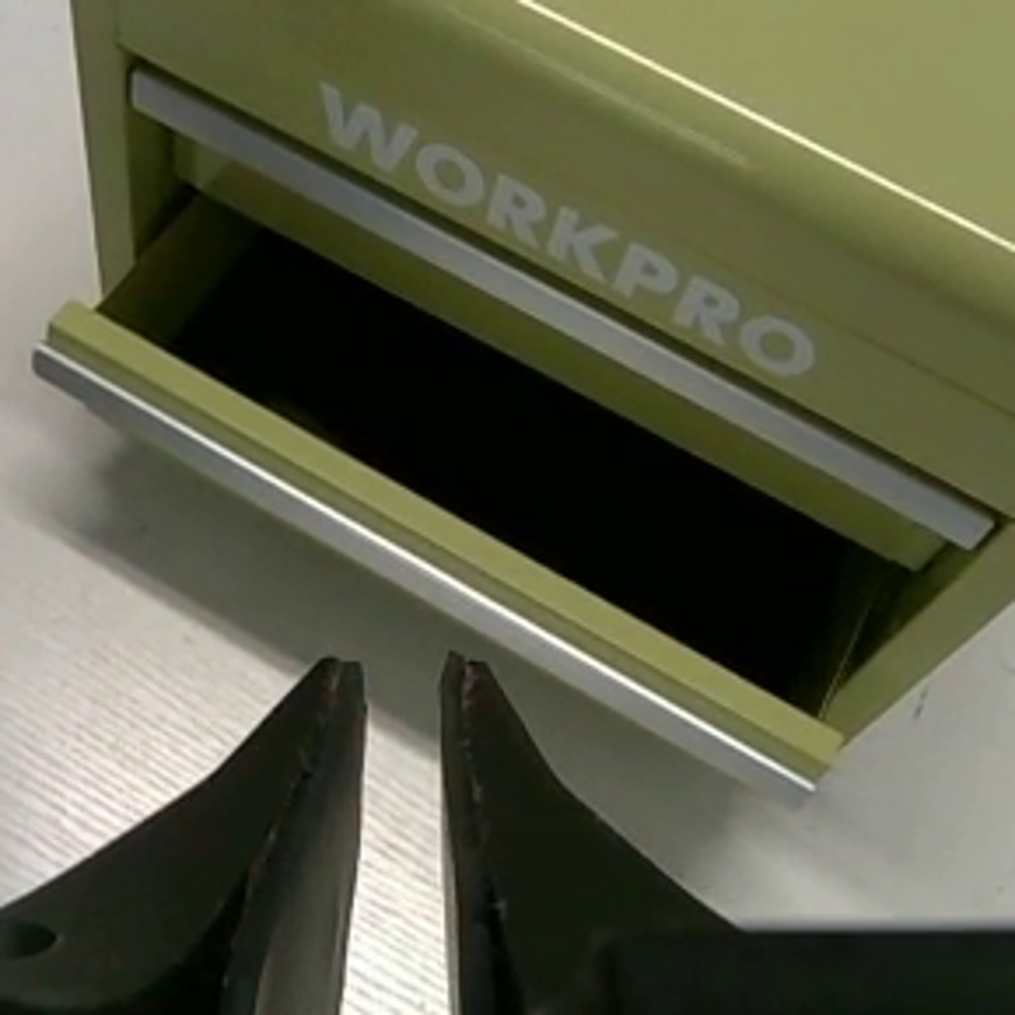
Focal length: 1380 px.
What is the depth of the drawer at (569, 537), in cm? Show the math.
Physical size ≈ 24.2 cm
Opposite edges: (113, 293), (838, 681)
Size in pixels = √((838 − 113)² + (681 − 293)²) = 822 px
Depth = focal length × physical size / size in pixels = 1380 × 24.2 / 822 = 40.6 cm
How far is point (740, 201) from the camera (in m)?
0.28
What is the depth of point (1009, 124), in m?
0.28
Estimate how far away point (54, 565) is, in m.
0.43
